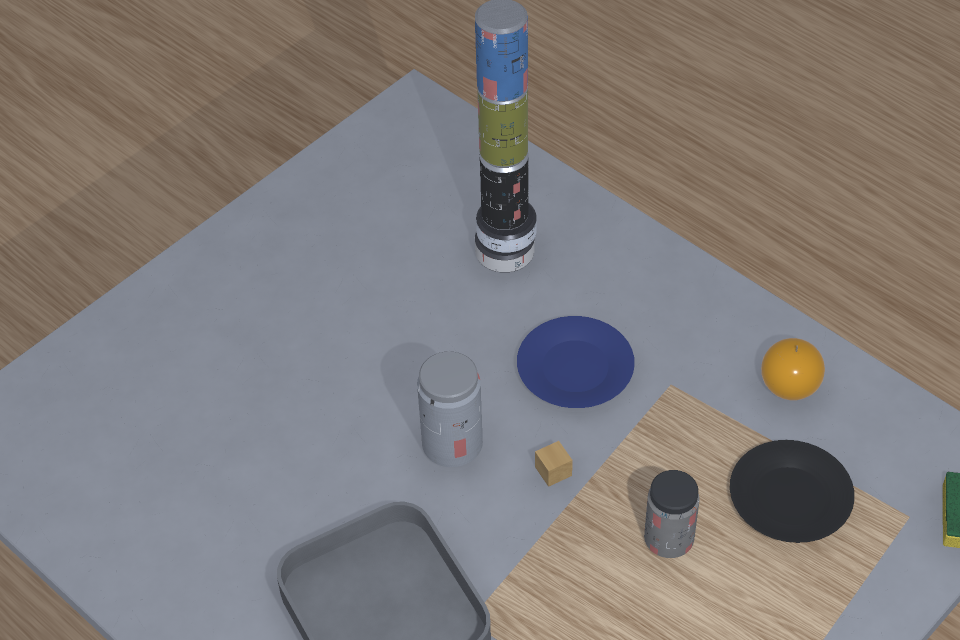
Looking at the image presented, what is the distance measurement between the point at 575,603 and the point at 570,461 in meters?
0.19

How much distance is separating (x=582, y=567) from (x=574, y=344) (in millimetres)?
352

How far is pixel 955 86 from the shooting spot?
3.66m

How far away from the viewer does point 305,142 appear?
359.4 centimetres

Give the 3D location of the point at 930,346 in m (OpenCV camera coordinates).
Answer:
(0.827, 0.049, 3.216)

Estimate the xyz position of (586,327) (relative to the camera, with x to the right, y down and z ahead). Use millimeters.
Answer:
(146, 10, 2399)

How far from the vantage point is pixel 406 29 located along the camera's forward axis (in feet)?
12.50

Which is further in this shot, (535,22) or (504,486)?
(535,22)

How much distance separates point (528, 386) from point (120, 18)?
1.90m

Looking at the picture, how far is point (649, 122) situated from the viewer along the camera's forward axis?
3609 mm

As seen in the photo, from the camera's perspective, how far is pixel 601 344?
7.828 feet

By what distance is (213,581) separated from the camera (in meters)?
2.17

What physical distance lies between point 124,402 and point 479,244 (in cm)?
53.7

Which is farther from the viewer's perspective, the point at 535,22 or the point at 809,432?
the point at 535,22

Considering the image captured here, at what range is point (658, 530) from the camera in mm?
2130

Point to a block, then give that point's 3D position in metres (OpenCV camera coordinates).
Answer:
(553, 463), at (0.093, 0.183, 2.227)

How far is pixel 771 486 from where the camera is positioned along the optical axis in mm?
2234

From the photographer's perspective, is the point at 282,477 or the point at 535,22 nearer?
the point at 282,477
